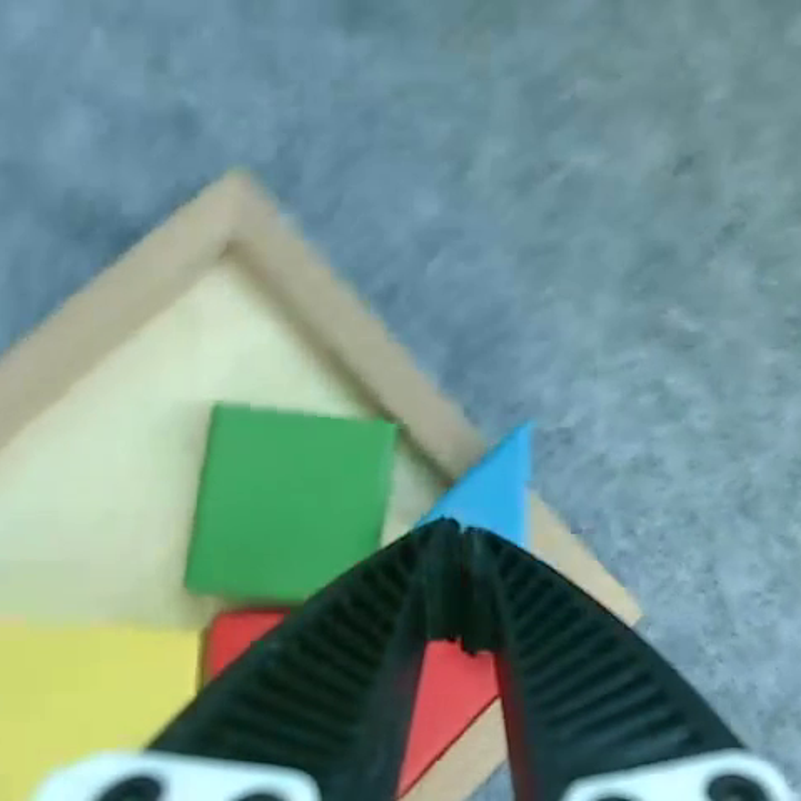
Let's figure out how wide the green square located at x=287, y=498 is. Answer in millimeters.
34 millimeters
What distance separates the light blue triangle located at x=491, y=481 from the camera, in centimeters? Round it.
14 centimeters
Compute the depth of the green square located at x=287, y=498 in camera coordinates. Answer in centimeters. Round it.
14 centimeters
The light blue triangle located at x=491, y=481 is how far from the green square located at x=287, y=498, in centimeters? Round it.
4 centimeters
